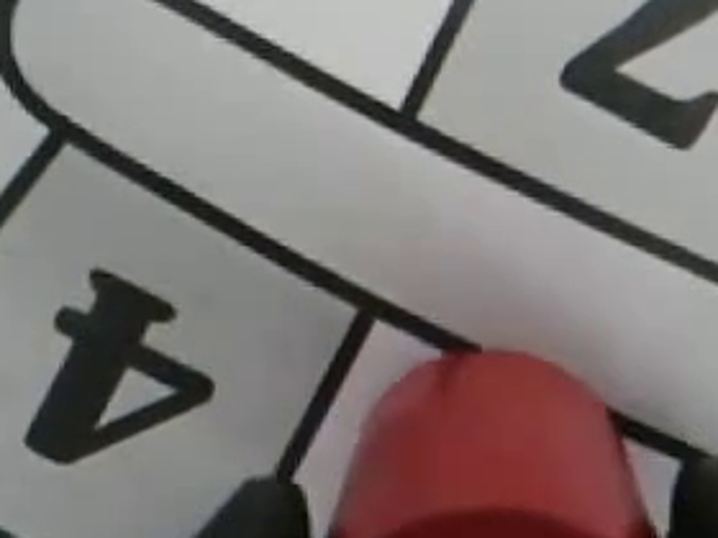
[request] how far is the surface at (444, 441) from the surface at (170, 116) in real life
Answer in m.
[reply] 0.056 meters.
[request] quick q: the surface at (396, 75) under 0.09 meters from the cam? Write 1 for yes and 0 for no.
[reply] 0
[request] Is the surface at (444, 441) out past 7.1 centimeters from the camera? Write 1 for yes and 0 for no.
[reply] 1
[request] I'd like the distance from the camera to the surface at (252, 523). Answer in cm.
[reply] 10.4 centimeters.
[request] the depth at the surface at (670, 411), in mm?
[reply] 147 millimeters.
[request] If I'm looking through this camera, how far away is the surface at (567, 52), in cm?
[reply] 14.2 centimeters.
